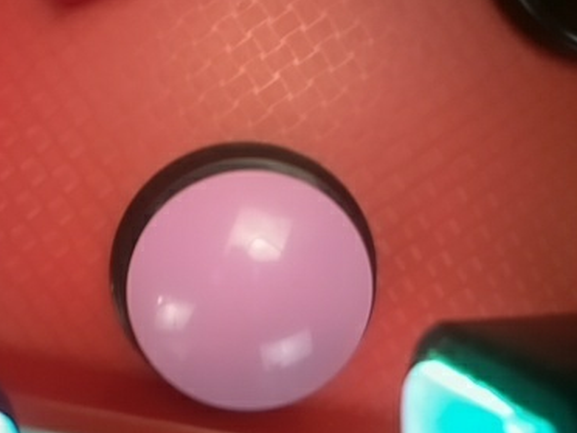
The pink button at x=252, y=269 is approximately 7 cm in width.
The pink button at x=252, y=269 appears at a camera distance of 14 cm.
